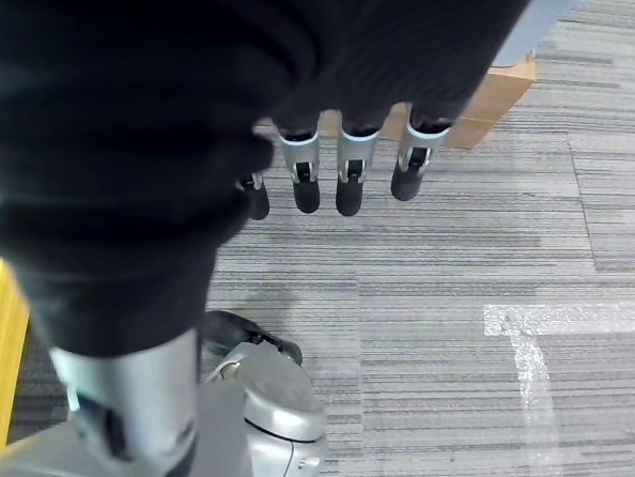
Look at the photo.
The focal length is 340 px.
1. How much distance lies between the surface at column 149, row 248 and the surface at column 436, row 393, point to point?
roughly 59.2cm
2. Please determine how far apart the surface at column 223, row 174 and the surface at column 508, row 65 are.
I get 60.6cm.
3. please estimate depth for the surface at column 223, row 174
Around 5.9cm.
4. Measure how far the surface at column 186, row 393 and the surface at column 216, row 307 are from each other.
Approximately 48.3cm.
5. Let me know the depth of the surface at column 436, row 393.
About 54.4cm.
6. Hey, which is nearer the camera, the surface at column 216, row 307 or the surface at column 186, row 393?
Closer: the surface at column 186, row 393
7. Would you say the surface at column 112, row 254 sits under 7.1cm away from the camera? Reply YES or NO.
YES
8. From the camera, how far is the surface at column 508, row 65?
It's roughly 52.9cm from the lens.
